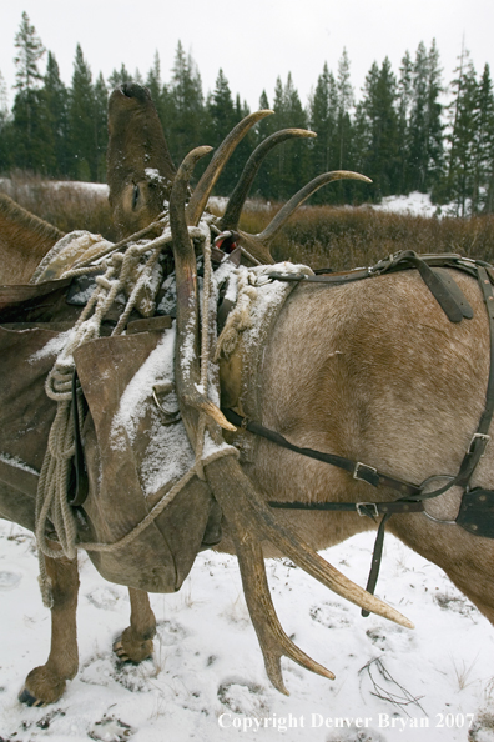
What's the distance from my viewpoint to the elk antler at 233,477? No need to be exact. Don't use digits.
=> Nine hundred fifty-nine millimetres
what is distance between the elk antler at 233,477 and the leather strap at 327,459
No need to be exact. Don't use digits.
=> One hundred ninety-two millimetres
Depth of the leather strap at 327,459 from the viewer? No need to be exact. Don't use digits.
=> Nine hundred ninety-nine millimetres
